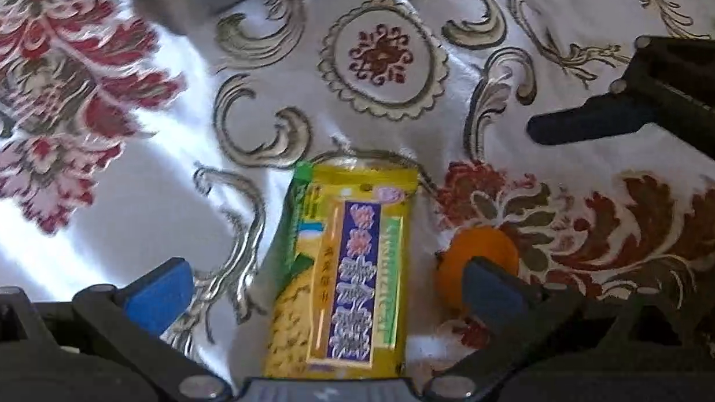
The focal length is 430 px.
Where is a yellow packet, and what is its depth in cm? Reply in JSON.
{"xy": [339, 311], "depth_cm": 15.4}
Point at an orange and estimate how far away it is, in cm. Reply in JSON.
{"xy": [490, 243], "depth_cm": 16.3}
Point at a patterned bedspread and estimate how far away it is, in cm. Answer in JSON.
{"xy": [59, 139], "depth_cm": 18.2}
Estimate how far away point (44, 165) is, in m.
0.174
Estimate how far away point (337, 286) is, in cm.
16.1
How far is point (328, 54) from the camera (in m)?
0.236
